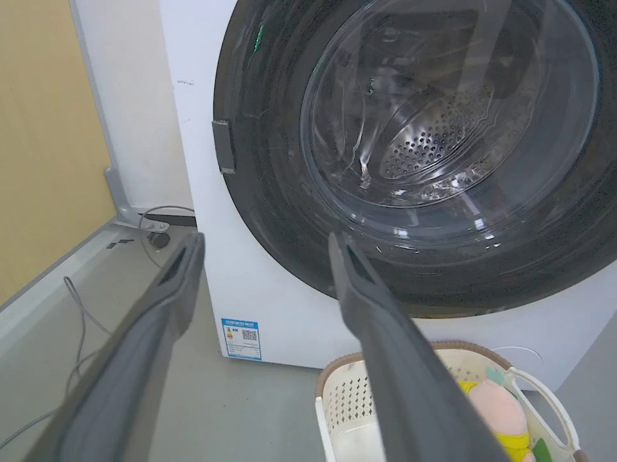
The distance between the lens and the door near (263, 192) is 38.6 cm.
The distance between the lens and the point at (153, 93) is 86.9 cm.
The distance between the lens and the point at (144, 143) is 95.1 cm.
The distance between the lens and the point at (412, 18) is 33.0 cm.
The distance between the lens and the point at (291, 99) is 35.7 cm.
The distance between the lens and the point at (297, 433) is 53.6 cm.
